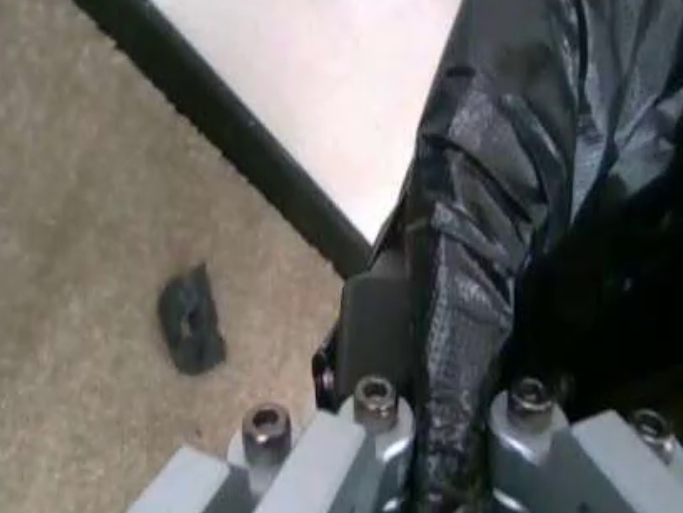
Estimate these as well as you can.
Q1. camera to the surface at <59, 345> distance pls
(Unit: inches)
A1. Its depth is about 15.1 in.

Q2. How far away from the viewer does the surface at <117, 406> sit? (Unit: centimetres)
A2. Looks like 40.5 cm.

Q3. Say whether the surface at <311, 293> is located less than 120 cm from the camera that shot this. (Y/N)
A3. Y

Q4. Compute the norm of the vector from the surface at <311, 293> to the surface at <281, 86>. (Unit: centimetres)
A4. Roughly 17.7 cm.

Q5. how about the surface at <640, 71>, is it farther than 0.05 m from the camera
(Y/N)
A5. Y

